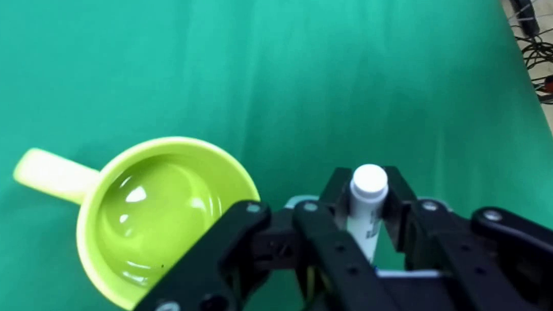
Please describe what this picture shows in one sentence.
A black robotic gripper holds a white cylindrical object with a rounded cap beside a yellow-green mug on a green surface, with some dark cables in the upper right corner.
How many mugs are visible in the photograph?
One mug
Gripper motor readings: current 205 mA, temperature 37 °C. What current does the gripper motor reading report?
205 mA
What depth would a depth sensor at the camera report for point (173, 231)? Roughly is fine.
about 264 millimetres
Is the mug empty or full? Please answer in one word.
Empty
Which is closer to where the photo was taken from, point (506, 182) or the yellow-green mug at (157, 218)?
the yellow-green mug at (157, 218)
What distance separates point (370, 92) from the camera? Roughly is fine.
about 344 millimetres
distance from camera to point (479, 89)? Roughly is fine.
about 401 millimetres
